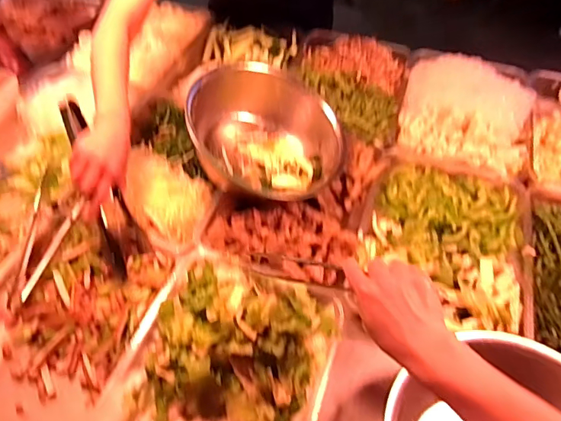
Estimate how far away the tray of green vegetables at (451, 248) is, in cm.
75.4
